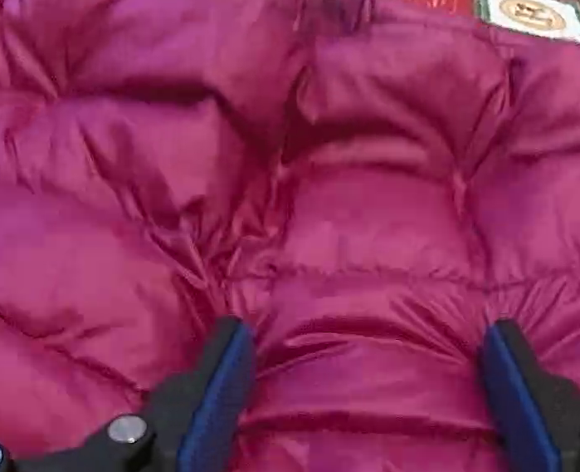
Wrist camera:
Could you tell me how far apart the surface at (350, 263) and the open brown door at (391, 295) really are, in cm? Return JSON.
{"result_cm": null}
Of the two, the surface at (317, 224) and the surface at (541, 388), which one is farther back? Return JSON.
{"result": "surface at (317, 224)"}
